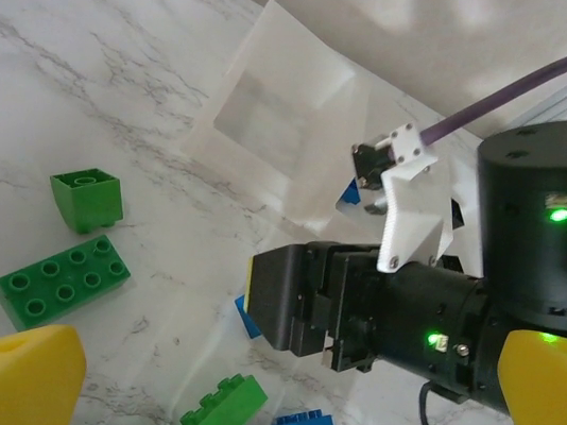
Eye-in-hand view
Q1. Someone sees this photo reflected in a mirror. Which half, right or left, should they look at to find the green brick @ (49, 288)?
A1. Right

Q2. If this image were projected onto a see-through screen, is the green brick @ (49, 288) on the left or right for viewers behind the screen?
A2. Right

